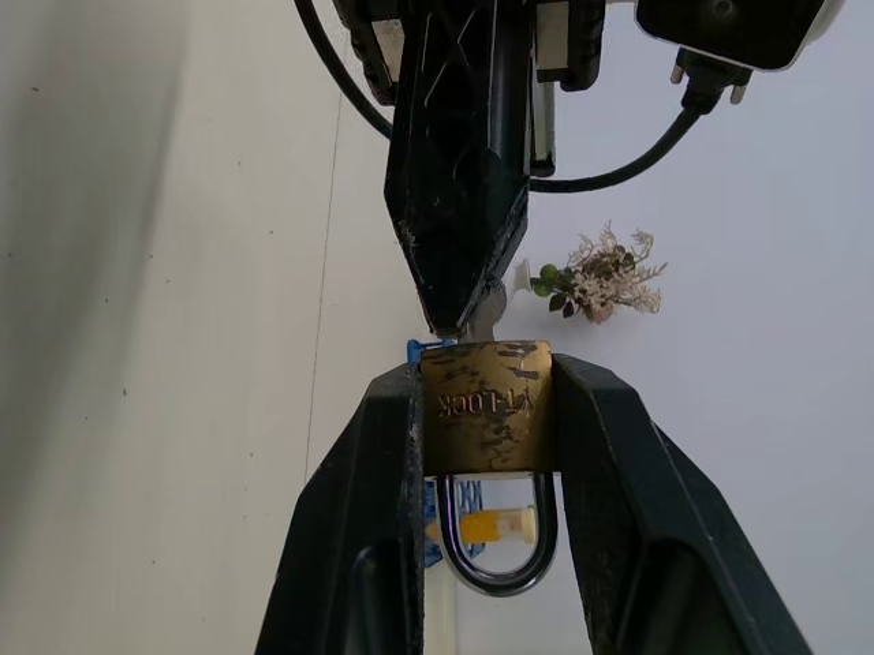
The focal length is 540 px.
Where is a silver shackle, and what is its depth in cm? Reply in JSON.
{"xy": [503, 584], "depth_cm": 9.7}
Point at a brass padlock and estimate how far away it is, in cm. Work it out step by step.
Position in the image: (485, 407)
Edges: (485, 343), (489, 471)
Apparent size = √((489 − 485)² + (471 − 343)²) = 128 px
True size ≈ 2.2 cm
Depth = focal length × true size / apparent size = 540 × 2.2 / 128 = 9.3 cm
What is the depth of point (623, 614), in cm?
6.5
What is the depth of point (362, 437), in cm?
7.2
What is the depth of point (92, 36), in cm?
21.6
